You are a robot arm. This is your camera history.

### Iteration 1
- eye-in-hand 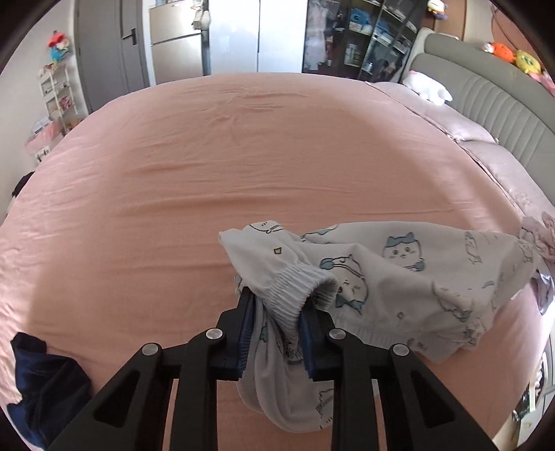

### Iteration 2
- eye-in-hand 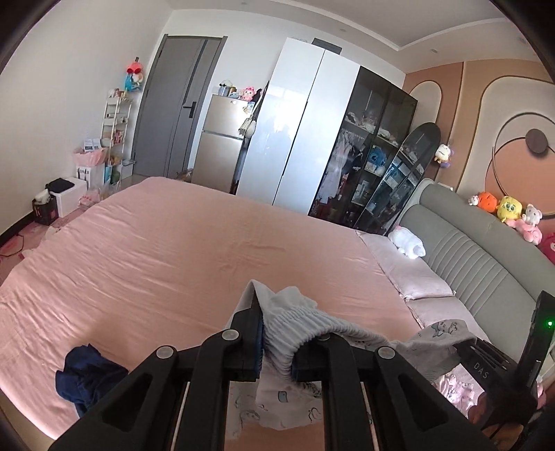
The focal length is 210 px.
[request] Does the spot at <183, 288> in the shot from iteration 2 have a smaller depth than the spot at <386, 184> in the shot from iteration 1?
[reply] No.
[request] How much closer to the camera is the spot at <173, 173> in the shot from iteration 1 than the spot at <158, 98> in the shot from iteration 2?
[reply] 160.8 cm.
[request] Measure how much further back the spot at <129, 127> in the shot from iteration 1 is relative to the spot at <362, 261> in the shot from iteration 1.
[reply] 29.4 cm.
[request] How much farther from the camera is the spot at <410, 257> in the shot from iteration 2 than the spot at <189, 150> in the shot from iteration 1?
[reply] 79.6 cm.
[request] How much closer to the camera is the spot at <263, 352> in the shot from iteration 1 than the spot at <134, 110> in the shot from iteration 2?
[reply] 172.0 cm.
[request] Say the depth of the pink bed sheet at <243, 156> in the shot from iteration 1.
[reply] 29.9 cm.
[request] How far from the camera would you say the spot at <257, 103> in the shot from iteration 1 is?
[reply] 47.7 cm.
